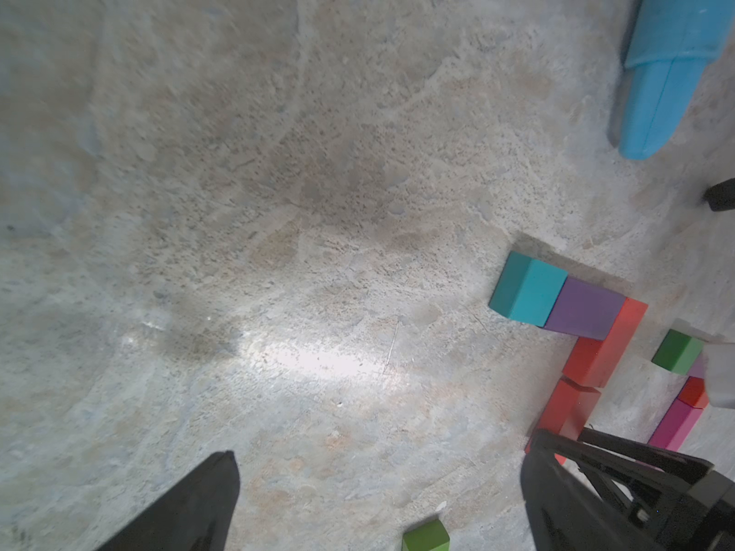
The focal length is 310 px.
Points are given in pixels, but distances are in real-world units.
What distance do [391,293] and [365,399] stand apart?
53mm

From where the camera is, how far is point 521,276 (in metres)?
0.145

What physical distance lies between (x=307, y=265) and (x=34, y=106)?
0.262 ft

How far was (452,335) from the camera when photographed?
157 millimetres

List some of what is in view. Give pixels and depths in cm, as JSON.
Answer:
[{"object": "dark green block", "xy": [676, 350], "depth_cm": 23.1}, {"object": "teal block", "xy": [527, 288], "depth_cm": 14.5}]

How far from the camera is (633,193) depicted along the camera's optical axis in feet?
0.563

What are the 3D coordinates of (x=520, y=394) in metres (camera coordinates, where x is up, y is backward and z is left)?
(-0.073, -0.193, -0.100)

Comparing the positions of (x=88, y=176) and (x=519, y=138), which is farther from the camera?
(x=519, y=138)

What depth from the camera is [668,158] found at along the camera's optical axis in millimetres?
173

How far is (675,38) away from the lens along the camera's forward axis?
11.8cm

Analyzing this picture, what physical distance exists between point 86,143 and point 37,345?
0.060 m

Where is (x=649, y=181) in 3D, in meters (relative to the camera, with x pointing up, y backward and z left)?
(0.051, -0.173, -0.164)

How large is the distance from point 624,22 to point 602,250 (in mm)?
104

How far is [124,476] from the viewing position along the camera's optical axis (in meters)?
0.120

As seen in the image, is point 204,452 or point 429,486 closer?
point 204,452

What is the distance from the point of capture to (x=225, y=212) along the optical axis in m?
0.105

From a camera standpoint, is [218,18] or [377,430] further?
[377,430]

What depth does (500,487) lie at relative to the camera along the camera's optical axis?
0.722 feet
